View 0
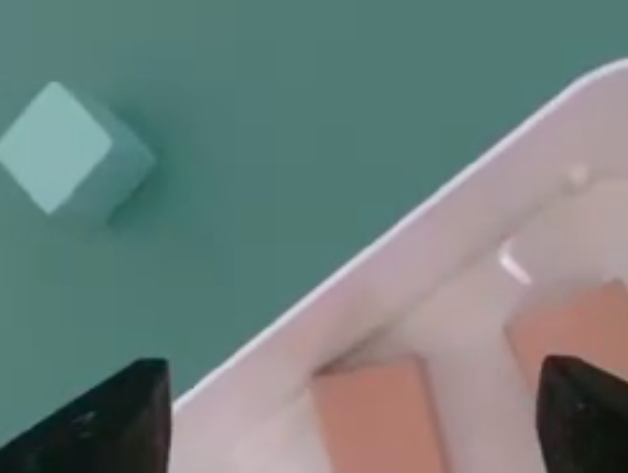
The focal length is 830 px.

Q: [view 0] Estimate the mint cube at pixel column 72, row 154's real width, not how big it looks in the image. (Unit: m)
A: 0.039 m.
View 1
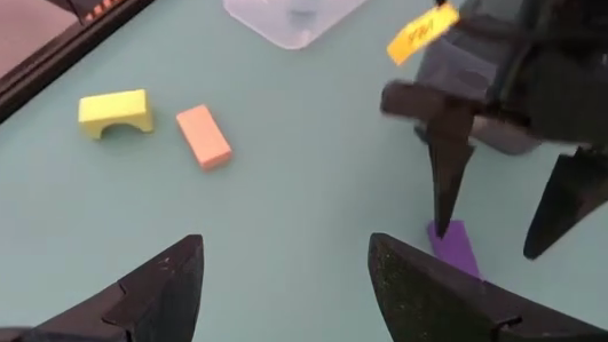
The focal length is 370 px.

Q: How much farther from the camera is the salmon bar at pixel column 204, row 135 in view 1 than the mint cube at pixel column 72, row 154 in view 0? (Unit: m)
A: 0.098 m.
